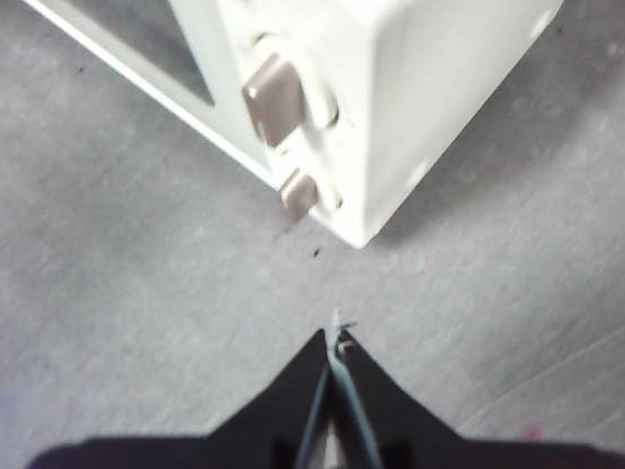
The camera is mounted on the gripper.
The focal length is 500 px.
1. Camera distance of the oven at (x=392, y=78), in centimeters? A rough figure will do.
15
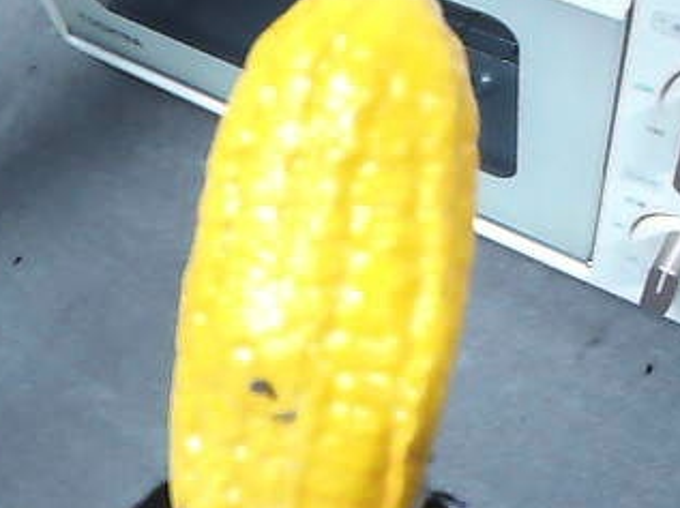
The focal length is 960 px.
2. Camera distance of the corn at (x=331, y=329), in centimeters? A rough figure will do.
10
